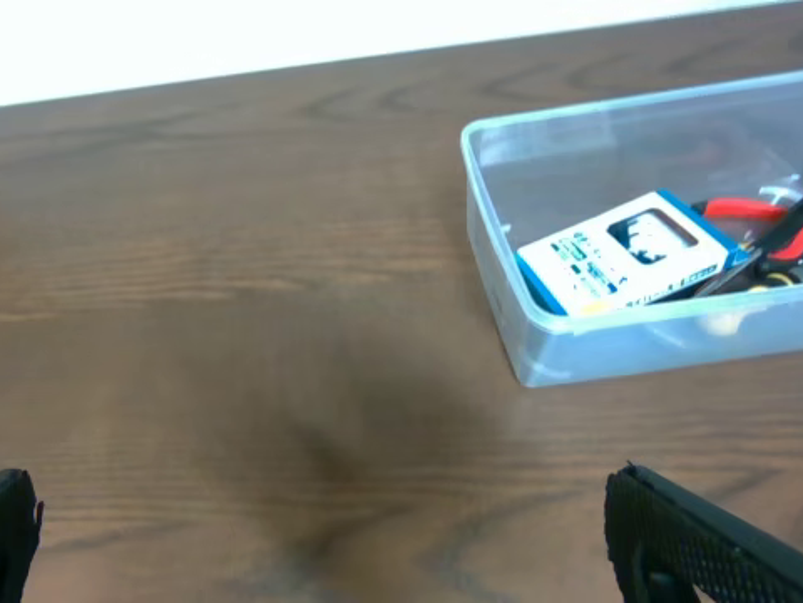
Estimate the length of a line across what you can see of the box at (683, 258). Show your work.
Physical span: about 19.5 cm
Endpoints: (660, 93), (699, 362)
Span in the image = sqrt((699 - 660)^2 + (362 - 93)^2) = 272 px
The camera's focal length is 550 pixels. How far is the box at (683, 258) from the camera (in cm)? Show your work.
Distance from the camera = focal length * physical span / span in the image = 550 * 19.5 / 272 = 39.4 cm
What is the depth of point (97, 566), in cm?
33.6
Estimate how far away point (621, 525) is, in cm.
8.7
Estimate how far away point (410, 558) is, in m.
0.319
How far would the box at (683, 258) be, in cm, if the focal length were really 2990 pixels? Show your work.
Distance from the camera = focal length * physical span / span in the image = 2990 * 19.5 / 272 = 214.4 cm
